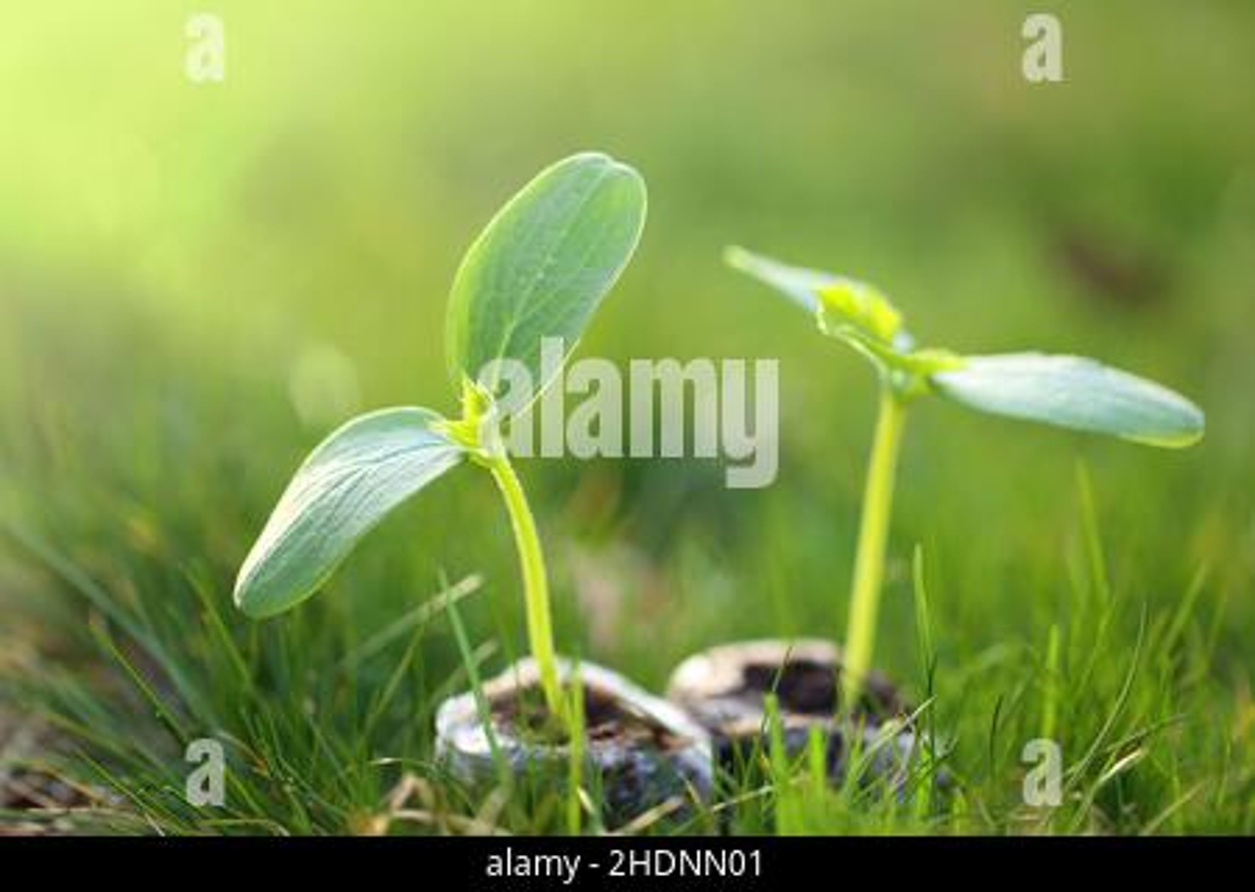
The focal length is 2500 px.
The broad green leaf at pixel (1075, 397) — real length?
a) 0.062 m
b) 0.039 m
b

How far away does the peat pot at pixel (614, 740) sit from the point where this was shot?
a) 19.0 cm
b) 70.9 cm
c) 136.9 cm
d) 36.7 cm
d

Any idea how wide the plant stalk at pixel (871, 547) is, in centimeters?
0.4 cm.

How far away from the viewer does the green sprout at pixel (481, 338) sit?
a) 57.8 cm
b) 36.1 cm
b

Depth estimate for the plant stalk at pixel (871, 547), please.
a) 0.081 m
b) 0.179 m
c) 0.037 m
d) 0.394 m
d

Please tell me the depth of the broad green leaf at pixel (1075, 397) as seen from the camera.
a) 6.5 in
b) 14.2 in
b

